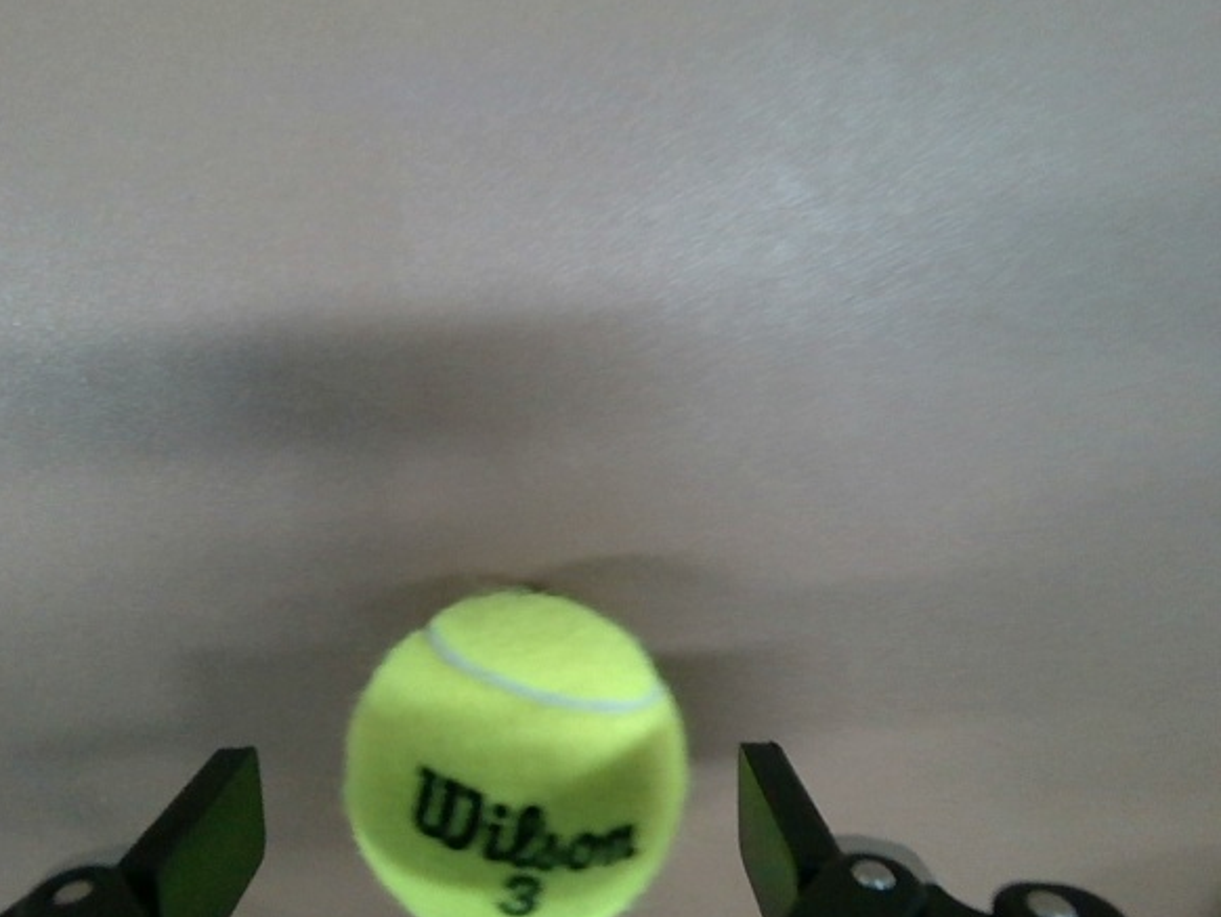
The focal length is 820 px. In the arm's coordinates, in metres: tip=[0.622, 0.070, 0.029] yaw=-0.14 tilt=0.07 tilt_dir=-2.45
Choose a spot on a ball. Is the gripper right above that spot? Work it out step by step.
Ball: at (519, 771)
Where the gripper would land: (501, 764)
Error right in the picture: about 0.005 m
Error up in the picture: about 0.012 m
Picture right, in the arm's axes = (cos(yaw), sin(yaw)) = (cos(-0.14), sin(-0.14)) = (0.990, -0.140)
Picture up, in the arm's axes = (-sin(yaw), cos(yaw)) = (0.140, 0.990)
Move = error right * picture right + error up * picture up = 0.005 * (0.990, -0.140) + 0.012 * (0.140, 0.990) = (0.007, 0.011) m
Target = tip + move = (0.622, 0.070) + (0.007, 0.011) = (0.629, 0.081) m
Distance to move = sqrt(0.007^2 + 0.011^2) = 0.013 m
Lined up (within 0.02 m)? 0.013 < 0.02, so yes
